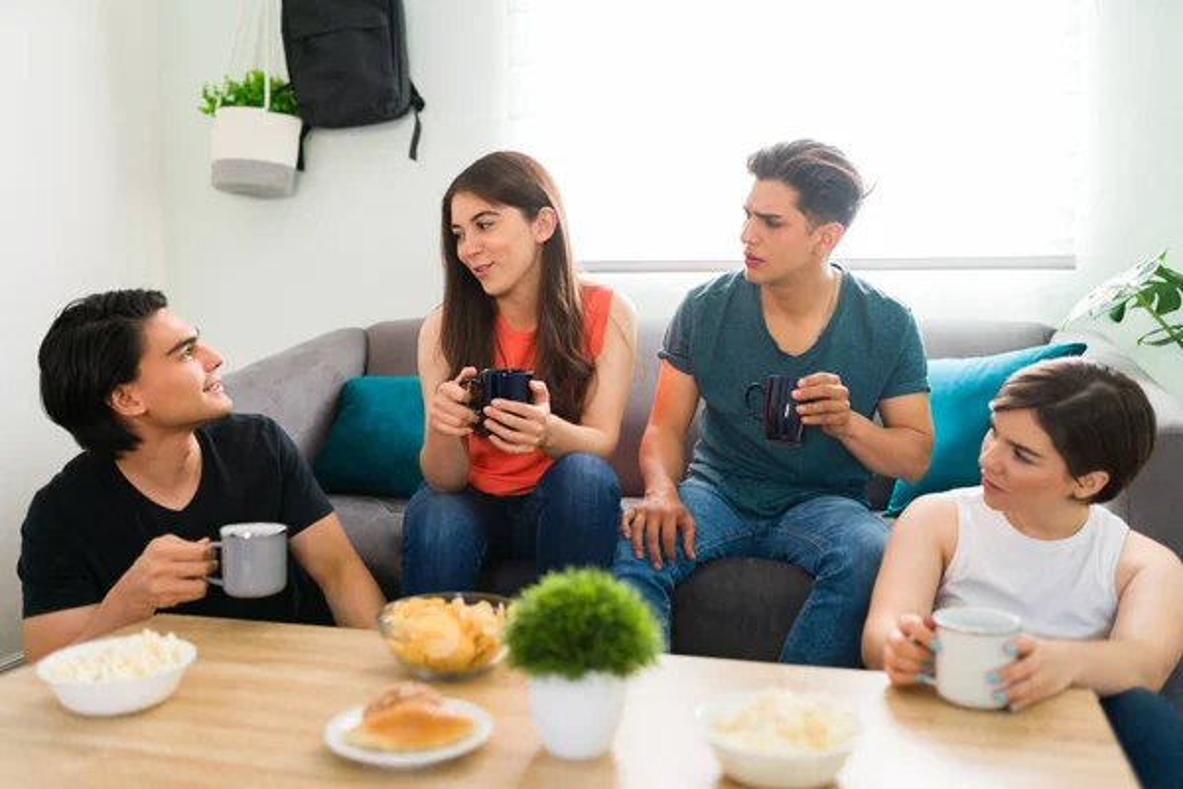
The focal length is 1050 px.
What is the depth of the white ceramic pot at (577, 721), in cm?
98.3
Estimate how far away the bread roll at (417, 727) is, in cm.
100.4
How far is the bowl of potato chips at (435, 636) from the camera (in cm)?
119.9
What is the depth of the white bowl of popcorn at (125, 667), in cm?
112.5
